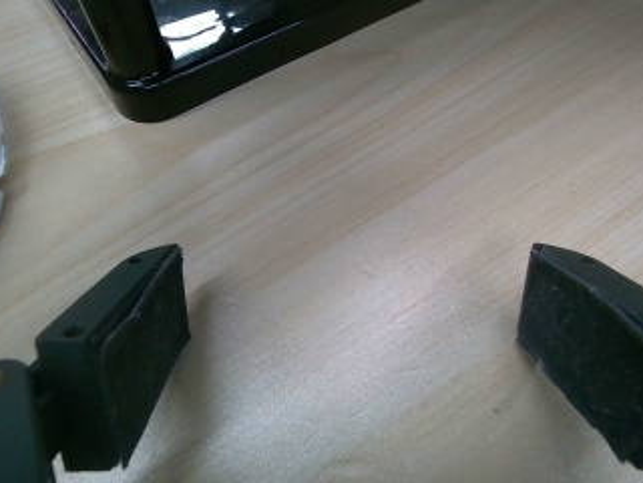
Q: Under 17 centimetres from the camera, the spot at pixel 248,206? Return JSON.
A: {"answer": true}
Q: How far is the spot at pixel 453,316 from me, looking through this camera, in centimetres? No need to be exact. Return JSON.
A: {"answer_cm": 11}
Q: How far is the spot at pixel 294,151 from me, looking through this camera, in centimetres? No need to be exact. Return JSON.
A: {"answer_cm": 13}
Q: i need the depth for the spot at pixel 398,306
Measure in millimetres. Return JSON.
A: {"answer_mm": 107}
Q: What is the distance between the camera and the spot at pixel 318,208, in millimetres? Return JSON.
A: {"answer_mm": 119}
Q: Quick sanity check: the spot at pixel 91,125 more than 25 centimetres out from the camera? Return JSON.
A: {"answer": false}
